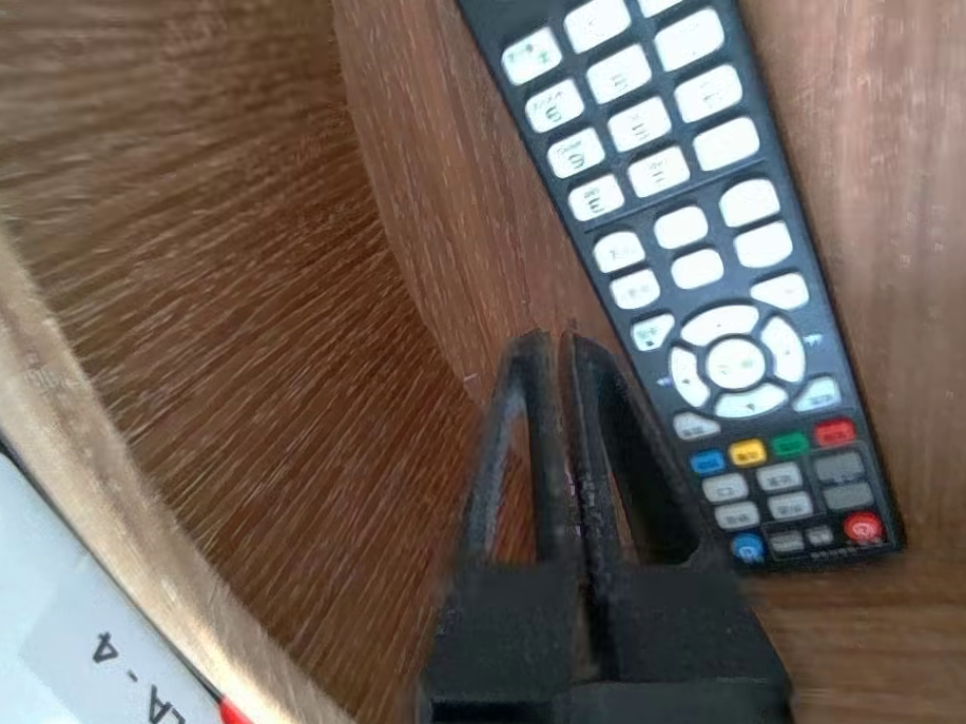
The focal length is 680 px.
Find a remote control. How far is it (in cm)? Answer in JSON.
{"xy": [625, 75], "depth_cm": 13.5}
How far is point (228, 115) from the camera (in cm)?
13.3
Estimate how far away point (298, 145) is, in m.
0.157
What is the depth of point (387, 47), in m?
0.168
